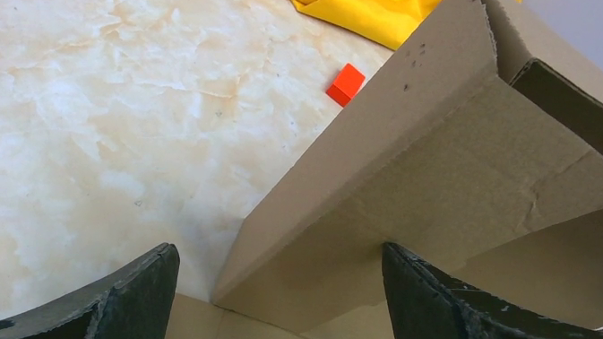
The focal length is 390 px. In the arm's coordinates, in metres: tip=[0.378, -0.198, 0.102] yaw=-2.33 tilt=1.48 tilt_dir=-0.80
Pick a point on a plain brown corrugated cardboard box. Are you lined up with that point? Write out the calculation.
Plain brown corrugated cardboard box: at (485, 145)
Spot straight below the gripper: (214, 320)
Gap right in the picture ≈ 0.028 m
Gap up in the picture ≈ 0.004 m
Picture right, in the arm's axes = (cos(yaw), sin(yaw)) = (cos(-2.33), sin(-2.33)) = (-0.688, -0.725)
Picture up, in the arm's axes = (-sin(yaw), cos(yaw)) = (0.725, -0.688)
Move = gap right × picture right + gap up × picture up = 0.028 × (-0.688, -0.725) + 0.004 × (0.725, -0.688) = (-0.016, -0.023) m
Goal = tip + move = (0.378, -0.198) + (-0.016, -0.023) = (0.362, -0.221) m
Distance to move = √((-0.016)² + (-0.023)²) = 0.028 m
Lined up (within 0.02 m)? 0.028 ≥ 0.02, so no
